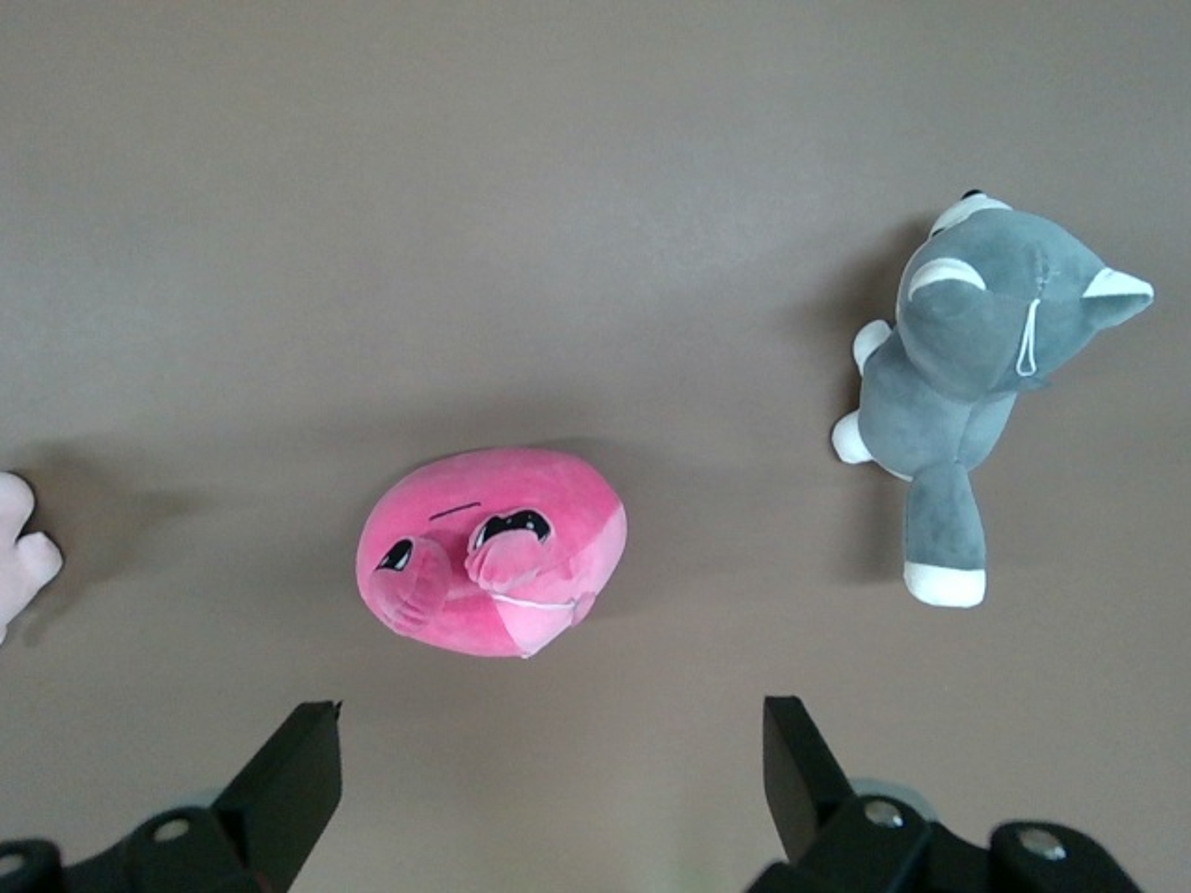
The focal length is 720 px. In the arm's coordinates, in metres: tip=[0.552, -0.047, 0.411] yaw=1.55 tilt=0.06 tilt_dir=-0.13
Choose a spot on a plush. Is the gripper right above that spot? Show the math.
Plush: at (490, 549)
Going straight down, the gripper lands at: (584, 433)
Error right in the picture ≈ -0.048 m
Error up in the picture ≈ -0.035 m
Picture right, in the arm's axes = (cos(yaw), sin(yaw)) = (cos(1.55), sin(1.55)) = (0.021, 1.000)
Picture up, in the arm's axes = (-sin(yaw), cos(yaw)) = (-1.000, 0.021)
Move = error right × picture right + error up × picture up = -0.048 × (0.021, 1.000) + (-0.035) × (-1.000, 0.021) = (0.034, -0.049) m
Goal = tip + move = (0.552, -0.047) + (0.034, -0.049) = (0.586, -0.096) m
Length of the move = √(0.034² + (-0.049)²) = 0.060 m
Lined up (within 0.02 m)? 0.060 ≥ 0.02, so no
